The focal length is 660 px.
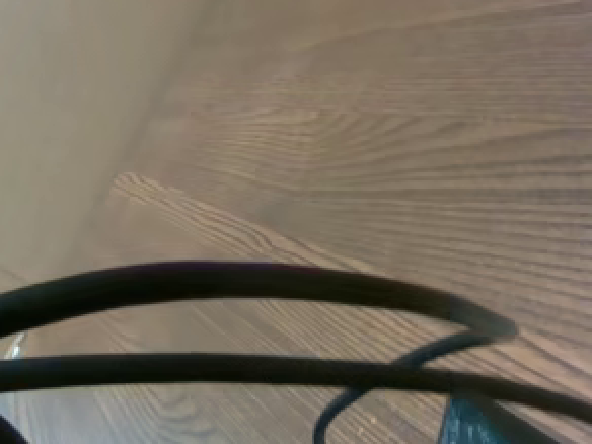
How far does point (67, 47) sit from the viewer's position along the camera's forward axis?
3.160 feet

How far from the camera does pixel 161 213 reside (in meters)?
0.809

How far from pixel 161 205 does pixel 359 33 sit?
33.3 centimetres

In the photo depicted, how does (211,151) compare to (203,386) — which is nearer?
(203,386)

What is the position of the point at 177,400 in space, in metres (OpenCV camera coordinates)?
(-0.106, 0.157, 0.581)

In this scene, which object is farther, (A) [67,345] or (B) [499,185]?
(A) [67,345]

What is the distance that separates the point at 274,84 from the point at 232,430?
1.278 ft

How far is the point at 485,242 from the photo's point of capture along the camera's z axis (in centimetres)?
41.4

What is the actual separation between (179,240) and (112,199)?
291mm

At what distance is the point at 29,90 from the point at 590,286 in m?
0.839

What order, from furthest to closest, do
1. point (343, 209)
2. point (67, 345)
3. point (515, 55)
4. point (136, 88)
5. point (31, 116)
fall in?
point (136, 88) > point (31, 116) > point (67, 345) > point (343, 209) > point (515, 55)

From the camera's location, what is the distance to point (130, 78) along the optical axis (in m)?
1.019

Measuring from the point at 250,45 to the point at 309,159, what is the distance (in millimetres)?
306

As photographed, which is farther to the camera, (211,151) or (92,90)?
(92,90)

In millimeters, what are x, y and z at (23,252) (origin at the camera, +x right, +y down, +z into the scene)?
(-424, 49, 977)

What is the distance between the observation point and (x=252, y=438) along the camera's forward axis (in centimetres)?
48.4

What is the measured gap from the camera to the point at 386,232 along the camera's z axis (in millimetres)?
482

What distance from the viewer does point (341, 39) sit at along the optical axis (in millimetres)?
667

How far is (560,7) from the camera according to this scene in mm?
459

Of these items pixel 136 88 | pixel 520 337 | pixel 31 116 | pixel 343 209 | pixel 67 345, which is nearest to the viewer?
pixel 520 337

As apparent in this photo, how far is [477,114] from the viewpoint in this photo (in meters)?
0.469

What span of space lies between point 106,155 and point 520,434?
100.0cm

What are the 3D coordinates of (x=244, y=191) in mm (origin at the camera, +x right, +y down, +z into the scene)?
(-54, -31, 671)
